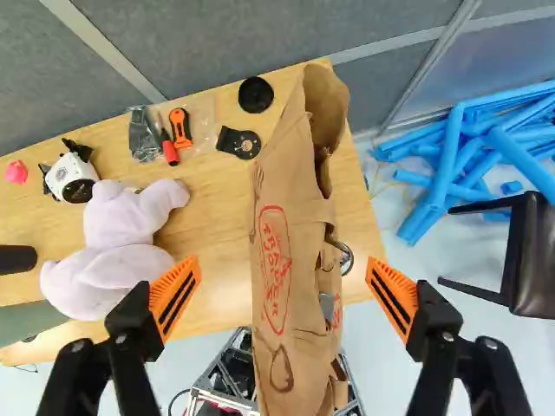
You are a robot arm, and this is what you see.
[request] How far is it from the spot at (343, 227) over to the spot at (501, 145)?
(A) 1384 mm
(B) 375 mm
(C) 579 mm
(D) 896 mm
[reply] (D)
[request] I want to know how far the spot at (473, 188) is from the spot at (463, 331).
(A) 734 mm
(B) 381 mm
[reply] (A)
[request] Depth estimate for the spot at (505, 290), please.
(A) 1391 mm
(B) 717 mm
[reply] (B)
[request] which is deeper the spot at (463, 331) or the spot at (466, 35)
(A) the spot at (463, 331)
(B) the spot at (466, 35)
[reply] (A)
[request] Which would the camera see as farther away: the spot at (473, 188) or the spot at (501, 145)?
(A) the spot at (473, 188)
(B) the spot at (501, 145)
[reply] (A)
[request] Along the viewing direction, how far away is the spot at (343, 227)?
(A) 478 mm
(B) 954 mm
[reply] (A)
[request] Estimate depth: the spot at (462, 175).
(A) 572 mm
(B) 1042 mm
[reply] (B)
